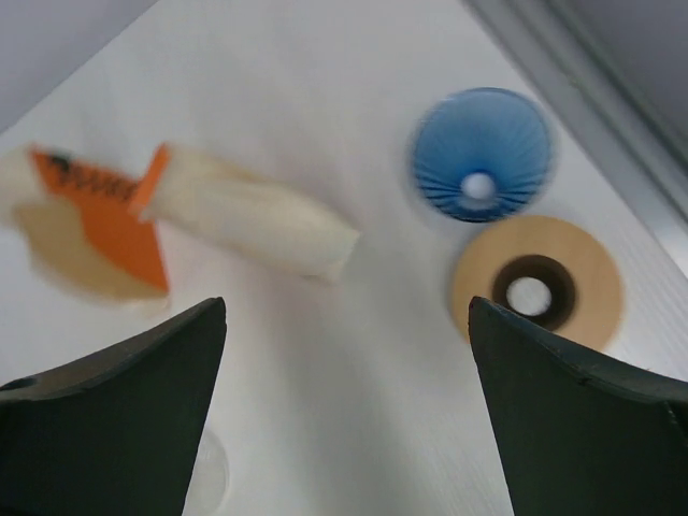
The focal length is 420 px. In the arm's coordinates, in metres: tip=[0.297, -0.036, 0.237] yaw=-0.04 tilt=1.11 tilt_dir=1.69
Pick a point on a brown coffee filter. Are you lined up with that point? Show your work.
Brown coffee filter: at (548, 249)
Spot straight below the gripper: (429, 329)
Offset right in the picture ≈ 0.095 m
Offset up in the picture ≈ 0.057 m
Picture right, in the arm's axes = (cos(yaw), sin(yaw)) = (cos(-0.04), sin(-0.04)) = (0.999, -0.040)
Picture up, in the arm's axes = (-sin(yaw), cos(yaw)) = (0.040, 0.999)
Move = offset right · picture right + offset up · picture up = 0.095 · (0.999, -0.040) + 0.057 · (0.040, 0.999) = (0.097, 0.053) m
Target = tip + move = (0.297, -0.036) + (0.097, 0.053) = (0.394, 0.017) m
Length of the move = √(0.097² + 0.053²) = 0.111 m
Lined up (within 0.02 m)? 0.111 ≥ 0.02, so no
